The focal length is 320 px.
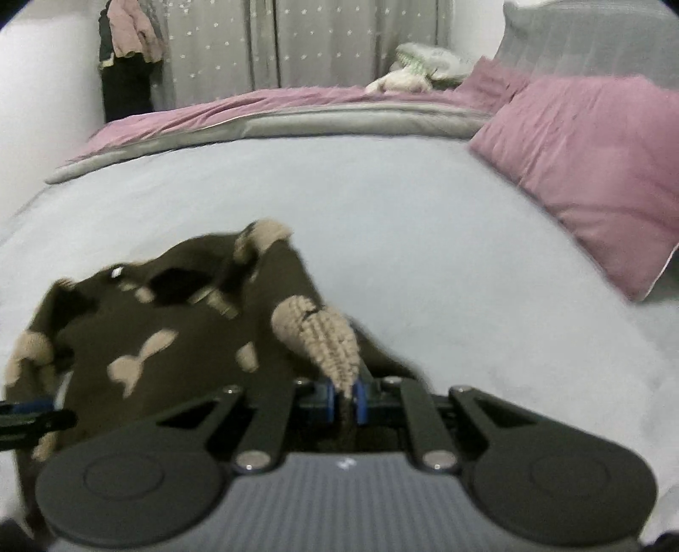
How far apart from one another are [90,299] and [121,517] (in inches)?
16.68

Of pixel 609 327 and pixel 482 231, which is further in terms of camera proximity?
pixel 482 231

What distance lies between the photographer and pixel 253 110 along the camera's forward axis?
0.852 meters

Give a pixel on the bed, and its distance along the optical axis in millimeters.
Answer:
(403, 212), 497 millimeters

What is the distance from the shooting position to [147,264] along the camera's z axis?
0.350 metres

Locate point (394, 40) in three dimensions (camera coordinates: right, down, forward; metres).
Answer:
(0.351, -1.854, 1.765)

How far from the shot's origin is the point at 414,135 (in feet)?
2.806

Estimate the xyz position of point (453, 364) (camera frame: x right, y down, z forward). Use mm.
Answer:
(102, 69, 284)

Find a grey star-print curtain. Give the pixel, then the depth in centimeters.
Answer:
(263,43), 167.7 centimeters

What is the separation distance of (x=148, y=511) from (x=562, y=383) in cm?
34.0

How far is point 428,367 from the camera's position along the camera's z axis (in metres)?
0.283

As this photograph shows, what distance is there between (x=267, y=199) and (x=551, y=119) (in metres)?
0.595

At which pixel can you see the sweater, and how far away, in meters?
[178, 323], 0.292 meters

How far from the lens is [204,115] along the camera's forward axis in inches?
33.80

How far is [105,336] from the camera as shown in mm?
287

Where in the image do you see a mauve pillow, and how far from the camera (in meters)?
(594, 170), 0.368 meters

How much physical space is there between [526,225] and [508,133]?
29.0 cm

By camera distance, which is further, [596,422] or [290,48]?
[290,48]

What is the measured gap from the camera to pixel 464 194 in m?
0.556

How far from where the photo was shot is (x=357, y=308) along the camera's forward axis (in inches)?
13.44

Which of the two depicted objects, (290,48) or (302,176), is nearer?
(302,176)
